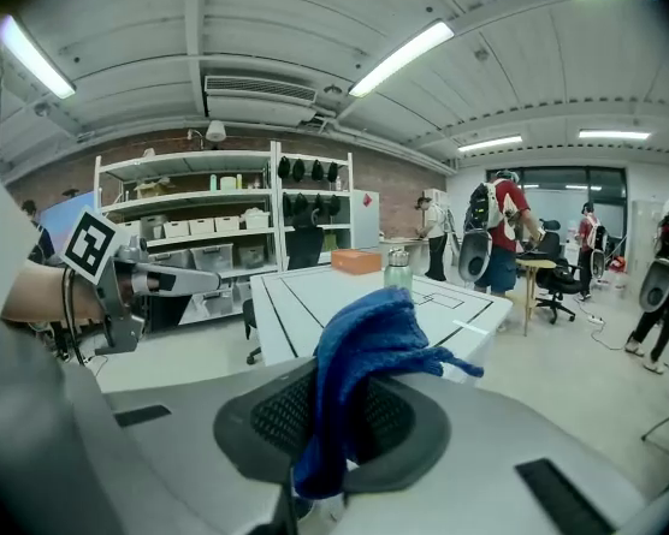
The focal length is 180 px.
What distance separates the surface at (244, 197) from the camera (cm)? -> ~195.2 centimetres
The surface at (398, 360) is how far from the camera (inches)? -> ~3.2 inches
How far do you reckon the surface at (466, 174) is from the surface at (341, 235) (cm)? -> ~424.3 centimetres
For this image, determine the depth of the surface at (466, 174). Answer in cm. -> ~395.4 centimetres
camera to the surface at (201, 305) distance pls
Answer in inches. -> ~63.8 inches
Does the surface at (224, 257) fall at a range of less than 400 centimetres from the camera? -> Yes
